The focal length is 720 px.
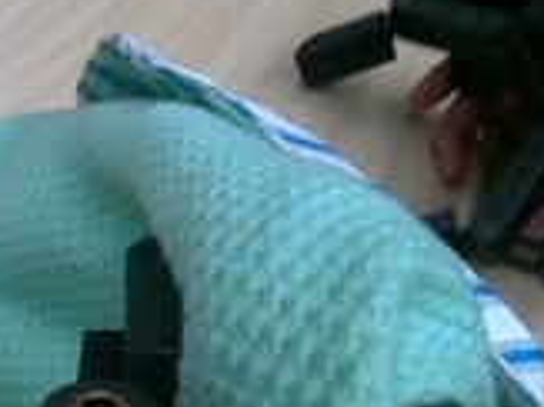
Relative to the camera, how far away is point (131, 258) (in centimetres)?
9.7

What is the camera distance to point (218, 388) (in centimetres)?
7.2

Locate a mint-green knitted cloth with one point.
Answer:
(238, 295)

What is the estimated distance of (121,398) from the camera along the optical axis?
0.238 ft

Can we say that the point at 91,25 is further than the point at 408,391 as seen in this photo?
Yes

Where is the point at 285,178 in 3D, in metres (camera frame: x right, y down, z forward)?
(0.001, -0.003, 0.086)

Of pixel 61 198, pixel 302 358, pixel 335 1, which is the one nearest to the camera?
pixel 302 358

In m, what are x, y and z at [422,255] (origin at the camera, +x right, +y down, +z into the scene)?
(0.016, 0.006, 0.084)

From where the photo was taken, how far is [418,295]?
3.31 inches

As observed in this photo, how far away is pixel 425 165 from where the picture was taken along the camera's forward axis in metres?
0.337

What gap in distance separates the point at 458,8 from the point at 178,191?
240 millimetres

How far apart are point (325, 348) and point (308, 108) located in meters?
0.259

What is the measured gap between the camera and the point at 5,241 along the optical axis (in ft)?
0.382

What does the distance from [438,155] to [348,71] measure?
0.175 feet

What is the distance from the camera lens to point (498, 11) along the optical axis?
295 mm

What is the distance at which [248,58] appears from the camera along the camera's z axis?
0.325 m

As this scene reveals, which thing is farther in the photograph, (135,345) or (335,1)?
(335,1)

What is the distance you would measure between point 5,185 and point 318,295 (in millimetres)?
69
